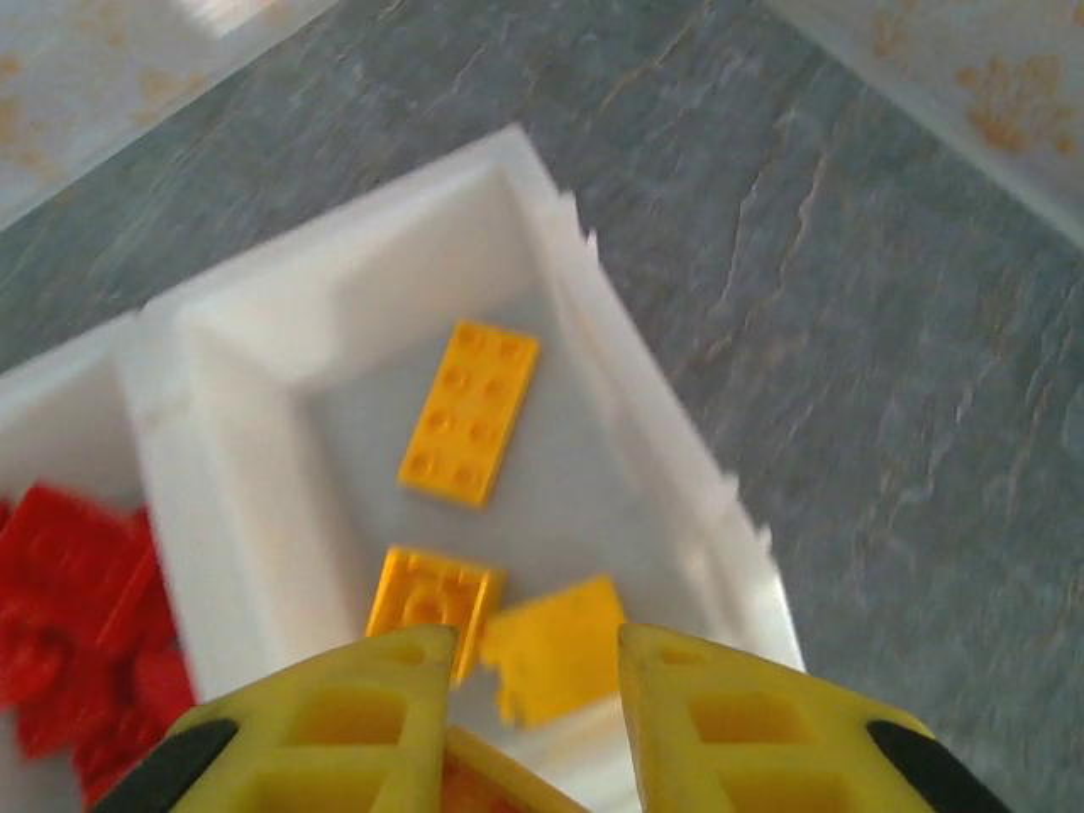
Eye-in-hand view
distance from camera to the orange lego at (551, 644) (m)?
0.187 m

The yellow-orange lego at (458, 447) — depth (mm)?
232 mm

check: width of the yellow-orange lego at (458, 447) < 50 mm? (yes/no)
Yes

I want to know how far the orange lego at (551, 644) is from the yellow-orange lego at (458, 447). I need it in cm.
7.6 cm

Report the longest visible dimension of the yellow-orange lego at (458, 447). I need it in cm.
6.4 cm

